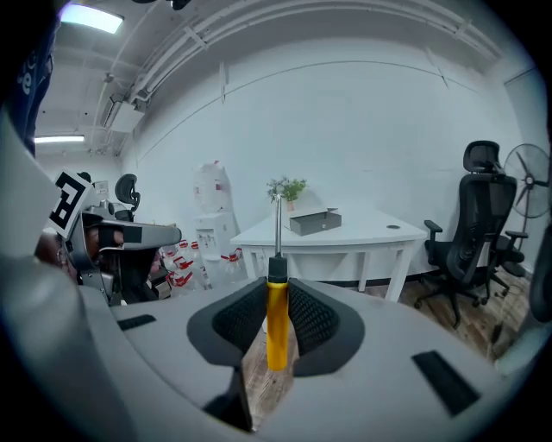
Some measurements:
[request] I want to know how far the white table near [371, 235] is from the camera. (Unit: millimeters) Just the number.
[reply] 474
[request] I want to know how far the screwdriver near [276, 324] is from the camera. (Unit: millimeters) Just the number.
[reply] 99
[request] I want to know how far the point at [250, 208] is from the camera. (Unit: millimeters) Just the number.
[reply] 1265
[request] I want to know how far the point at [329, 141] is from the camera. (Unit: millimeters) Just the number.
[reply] 940
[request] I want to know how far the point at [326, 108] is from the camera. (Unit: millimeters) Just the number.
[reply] 881
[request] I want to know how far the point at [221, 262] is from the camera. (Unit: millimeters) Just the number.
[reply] 1103
